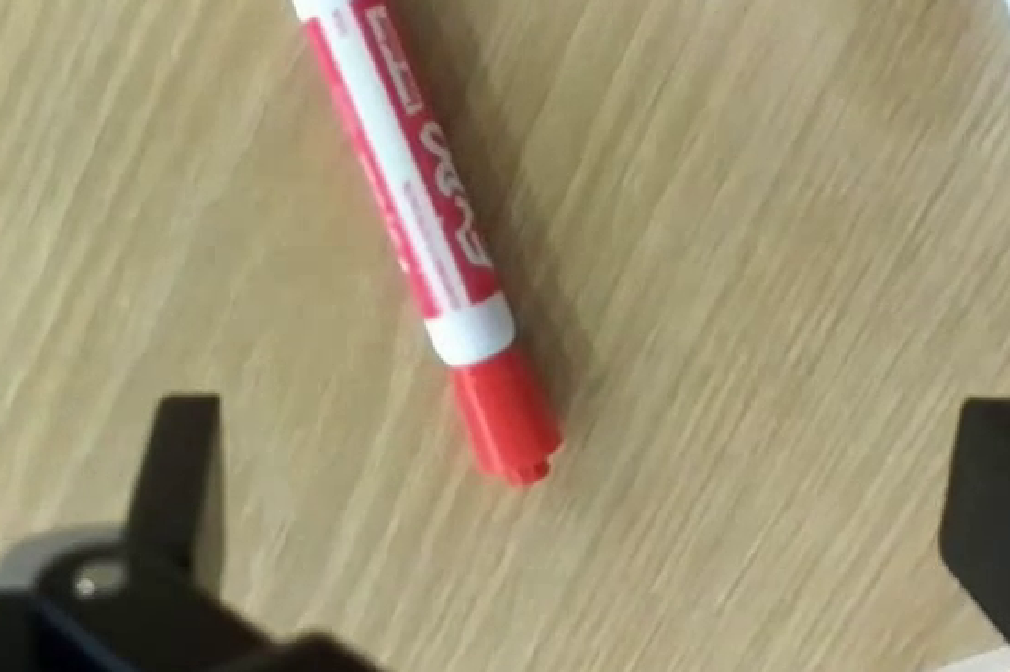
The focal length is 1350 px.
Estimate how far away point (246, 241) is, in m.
0.29
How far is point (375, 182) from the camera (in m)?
0.27
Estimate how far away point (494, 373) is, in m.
0.27
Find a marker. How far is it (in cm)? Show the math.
Pixel: (410, 164)
Edge pixels: (380, 214), (461, 181)
Size in pixels = sqrt((461 - 380)^2 + (214 - 181)^2) = 87 px
Real size: about 1.7 cm
Distance = focal length * real size / size in pixels = 1350 * 1.7 / 87 = 26.4 cm
